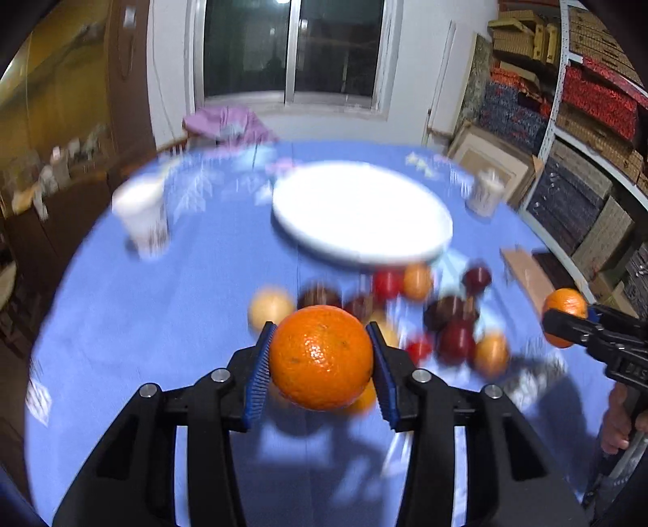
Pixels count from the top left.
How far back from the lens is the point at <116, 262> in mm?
251 mm.

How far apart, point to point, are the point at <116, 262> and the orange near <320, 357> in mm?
322 mm.

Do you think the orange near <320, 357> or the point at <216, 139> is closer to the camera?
The orange near <320, 357>.

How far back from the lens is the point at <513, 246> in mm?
358 mm.

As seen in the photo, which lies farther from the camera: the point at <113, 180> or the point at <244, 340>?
The point at <113, 180>.

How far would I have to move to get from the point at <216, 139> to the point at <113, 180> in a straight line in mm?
500 mm.

